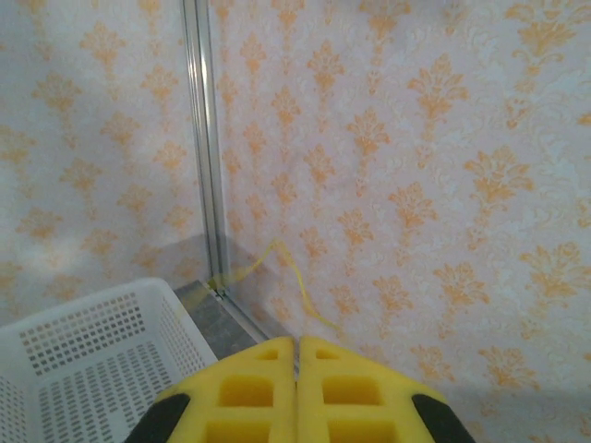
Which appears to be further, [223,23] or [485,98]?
[223,23]

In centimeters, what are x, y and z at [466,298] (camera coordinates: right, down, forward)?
(17.3, 8.3, 37.1)

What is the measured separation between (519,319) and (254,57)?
0.452 metres

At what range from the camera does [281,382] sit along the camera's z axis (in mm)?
69

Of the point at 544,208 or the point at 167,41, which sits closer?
the point at 544,208

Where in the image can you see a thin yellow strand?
[293,268]

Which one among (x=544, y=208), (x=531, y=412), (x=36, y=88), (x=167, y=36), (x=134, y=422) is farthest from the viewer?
(x=167, y=36)

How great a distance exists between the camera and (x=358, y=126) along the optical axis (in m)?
0.406

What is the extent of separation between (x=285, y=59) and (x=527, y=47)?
0.919 feet

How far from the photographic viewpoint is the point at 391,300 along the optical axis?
0.453m

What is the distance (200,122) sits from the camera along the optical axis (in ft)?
2.022

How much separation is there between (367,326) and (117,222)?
452mm

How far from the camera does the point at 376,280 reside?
18.23 inches

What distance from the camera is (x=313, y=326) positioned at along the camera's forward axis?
23.98 inches

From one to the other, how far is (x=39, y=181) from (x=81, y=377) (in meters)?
0.309

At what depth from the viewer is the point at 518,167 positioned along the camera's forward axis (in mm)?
295

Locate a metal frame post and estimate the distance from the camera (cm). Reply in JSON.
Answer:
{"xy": [205, 148], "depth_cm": 65.0}

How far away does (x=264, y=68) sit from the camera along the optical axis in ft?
1.628

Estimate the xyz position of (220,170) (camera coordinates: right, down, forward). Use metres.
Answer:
(-0.148, -0.091, 0.677)
